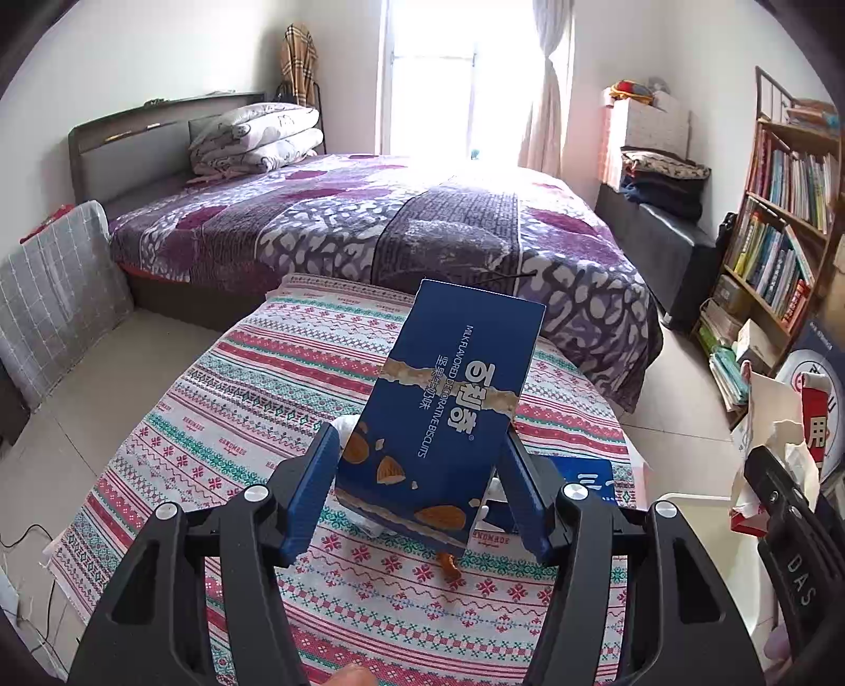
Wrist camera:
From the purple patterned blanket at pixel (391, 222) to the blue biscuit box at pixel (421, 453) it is 57.4 cm.
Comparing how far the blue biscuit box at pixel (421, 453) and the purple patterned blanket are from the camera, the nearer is the blue biscuit box.
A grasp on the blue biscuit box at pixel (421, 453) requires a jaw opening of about 5.1 cm.
